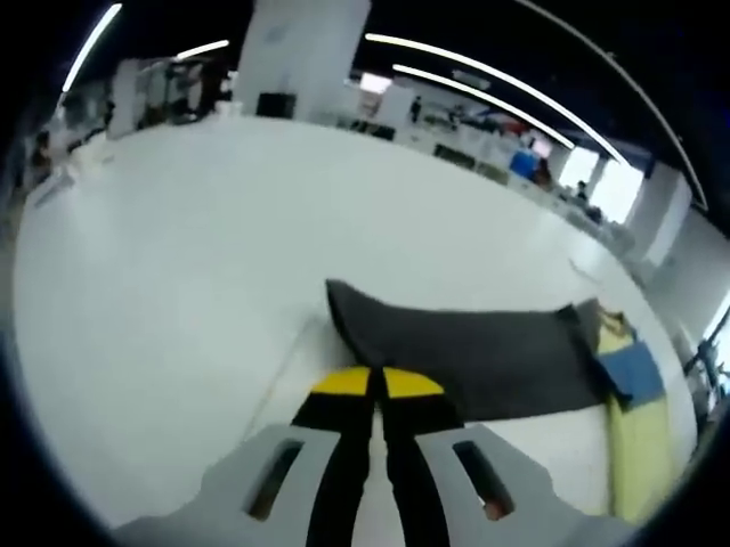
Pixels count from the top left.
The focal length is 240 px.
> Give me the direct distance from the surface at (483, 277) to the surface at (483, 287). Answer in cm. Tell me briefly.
~2.3 cm
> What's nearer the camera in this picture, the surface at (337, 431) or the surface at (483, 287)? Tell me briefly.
The surface at (337, 431), it seems.
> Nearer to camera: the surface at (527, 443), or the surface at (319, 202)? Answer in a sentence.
The surface at (527, 443) sits closer.
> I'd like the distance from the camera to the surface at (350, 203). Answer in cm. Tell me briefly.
Maybe 33.8 cm.
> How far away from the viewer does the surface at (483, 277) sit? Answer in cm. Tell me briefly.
27.7 cm from the camera.
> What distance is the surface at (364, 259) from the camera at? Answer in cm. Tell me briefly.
About 24.4 cm.
